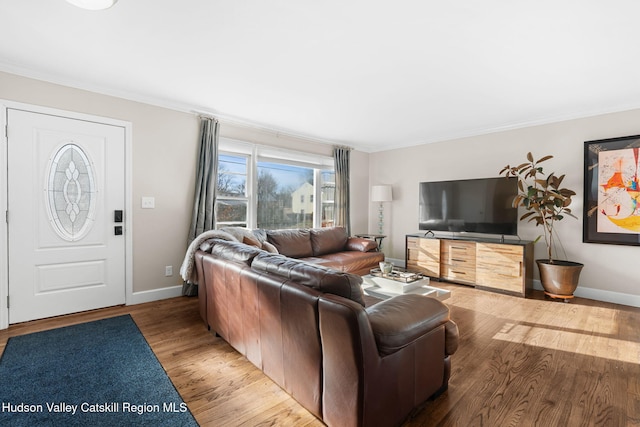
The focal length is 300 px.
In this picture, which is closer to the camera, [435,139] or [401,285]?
[401,285]

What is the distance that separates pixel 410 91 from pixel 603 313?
3298 mm

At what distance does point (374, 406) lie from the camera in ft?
4.49

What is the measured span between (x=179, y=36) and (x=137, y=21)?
274mm

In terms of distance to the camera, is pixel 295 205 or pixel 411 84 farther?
pixel 295 205

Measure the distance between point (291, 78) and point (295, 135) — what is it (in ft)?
7.02

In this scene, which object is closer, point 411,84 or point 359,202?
point 411,84

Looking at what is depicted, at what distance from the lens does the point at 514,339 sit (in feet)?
8.77

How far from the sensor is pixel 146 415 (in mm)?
1663

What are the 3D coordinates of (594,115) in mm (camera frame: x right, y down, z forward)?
(3543, -1265, 3812)

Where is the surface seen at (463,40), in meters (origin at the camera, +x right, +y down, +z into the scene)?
(1.08, -1.31, 2.23)

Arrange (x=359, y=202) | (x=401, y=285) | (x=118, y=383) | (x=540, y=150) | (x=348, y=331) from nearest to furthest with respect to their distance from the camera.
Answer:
(x=348, y=331)
(x=118, y=383)
(x=401, y=285)
(x=540, y=150)
(x=359, y=202)

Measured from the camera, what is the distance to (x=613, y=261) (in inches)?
146

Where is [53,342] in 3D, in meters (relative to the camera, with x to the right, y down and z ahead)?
(-2.26, 1.09, 2.50)

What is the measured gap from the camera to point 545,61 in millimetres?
2564

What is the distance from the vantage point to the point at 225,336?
248 cm

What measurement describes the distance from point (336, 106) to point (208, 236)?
2.22 metres

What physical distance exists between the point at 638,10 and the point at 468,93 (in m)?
1.44

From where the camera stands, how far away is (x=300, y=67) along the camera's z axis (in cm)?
271

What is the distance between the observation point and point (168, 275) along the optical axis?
12.3 feet

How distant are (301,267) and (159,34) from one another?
205cm

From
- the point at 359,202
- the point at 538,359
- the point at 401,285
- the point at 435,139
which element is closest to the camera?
the point at 538,359

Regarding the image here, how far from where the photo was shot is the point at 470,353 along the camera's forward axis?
7.93ft
